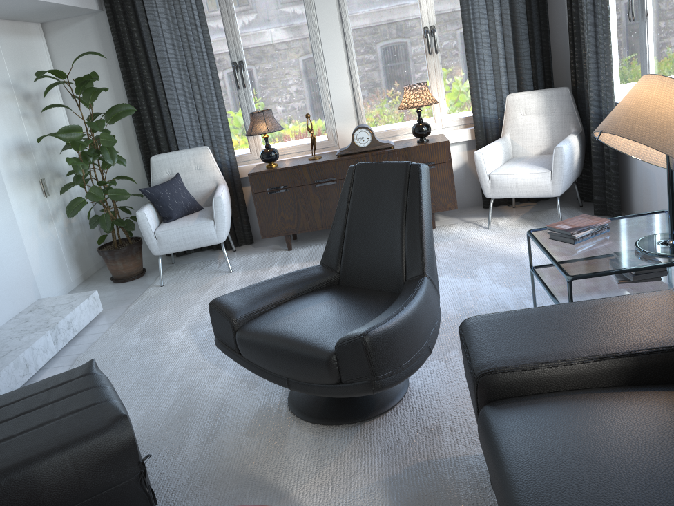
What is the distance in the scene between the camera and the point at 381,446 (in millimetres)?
2050

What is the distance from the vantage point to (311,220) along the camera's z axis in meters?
4.31

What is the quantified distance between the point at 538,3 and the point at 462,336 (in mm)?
3215

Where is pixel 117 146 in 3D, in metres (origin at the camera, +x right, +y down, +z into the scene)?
(-1.71, -0.83, 4.73)

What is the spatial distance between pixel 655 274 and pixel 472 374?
3.57 feet

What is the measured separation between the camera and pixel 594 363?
1578 mm

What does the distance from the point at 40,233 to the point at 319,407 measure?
2.77 meters

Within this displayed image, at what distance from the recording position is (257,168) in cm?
439

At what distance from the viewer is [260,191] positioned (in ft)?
14.0

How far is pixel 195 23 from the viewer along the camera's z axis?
4298 millimetres

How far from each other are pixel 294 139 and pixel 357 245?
233 centimetres

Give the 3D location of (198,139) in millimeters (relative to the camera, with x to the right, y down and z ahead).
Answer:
(-1025, -842, 4504)

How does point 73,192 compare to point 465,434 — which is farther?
point 73,192

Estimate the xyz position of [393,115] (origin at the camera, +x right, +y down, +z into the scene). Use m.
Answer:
(0.42, -1.03, 4.55)

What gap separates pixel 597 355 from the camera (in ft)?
5.21

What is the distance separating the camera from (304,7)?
4352 millimetres

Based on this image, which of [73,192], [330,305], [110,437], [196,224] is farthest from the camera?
[73,192]

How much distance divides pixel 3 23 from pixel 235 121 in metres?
1.65

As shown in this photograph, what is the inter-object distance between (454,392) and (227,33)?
10.7 ft

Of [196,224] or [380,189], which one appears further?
[196,224]

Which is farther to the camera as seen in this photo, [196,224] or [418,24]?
[418,24]

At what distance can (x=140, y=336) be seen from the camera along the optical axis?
3342 mm

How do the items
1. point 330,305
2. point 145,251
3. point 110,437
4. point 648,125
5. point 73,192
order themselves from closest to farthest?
point 110,437 < point 648,125 < point 330,305 < point 73,192 < point 145,251
